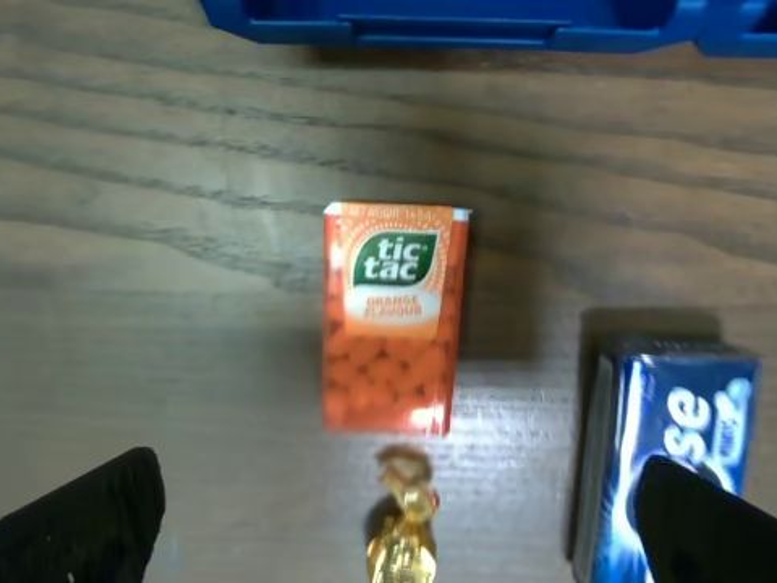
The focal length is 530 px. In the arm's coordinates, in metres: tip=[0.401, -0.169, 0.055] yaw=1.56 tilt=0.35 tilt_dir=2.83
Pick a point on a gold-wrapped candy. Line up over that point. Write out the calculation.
Gold-wrapped candy: at (403, 527)
Going straight down, the gripper lands at: (381, 397)
Gap right in the picture ≈ 0.007 m
Gap up in the picture ≈ -0.044 m
Picture right, in the arm's axes = (cos(yaw), sin(yaw)) = (cos(1.56), sin(1.56)) = (0.011, 1.000)
Picture up, in the arm's axes = (-sin(yaw), cos(yaw)) = (-1.000, 0.011)
Move = gap right × picture right + gap up × picture up = 0.007 × (0.011, 1.000) + (-0.044) × (-1.000, 0.011) = (0.044, 0.007) m
Goal = tip + move = (0.401, -0.169) + (0.044, 0.007) = (0.445, -0.162) m
Length of the move = √(0.044² + 0.007²) = 0.045 m
Lined up already (within 0.02 m)? 0.045 ≥ 0.02, so no
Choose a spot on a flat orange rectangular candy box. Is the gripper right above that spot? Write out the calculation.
Flat orange rectangular candy box: at (390, 316)
Going straight down, the gripper lands at: (381, 397)
Gap right in the picture ≈ 0.003 m
Gap up in the picture ≈ 0.024 m
Picture right, in the arm's axes = (cos(yaw), sin(yaw)) = (cos(1.56), sin(1.56)) = (0.011, 1.000)
Picture up, in the arm's axes = (-sin(yaw), cos(yaw)) = (-1.000, 0.011)
Move = gap right × picture right + gap up × picture up = 0.003 × (0.011, 1.000) + 0.024 × (-1.000, 0.011) = (-0.024, 0.003) m
Goal = tip + move = (0.401, -0.169) + (-0.024, 0.003) = (0.377, -0.166) m
Length of the move = √((-0.024)² + 0.003²) = 0.024 m
Lined up (within 0.02 m)? 0.024 ≥ 0.02, so no
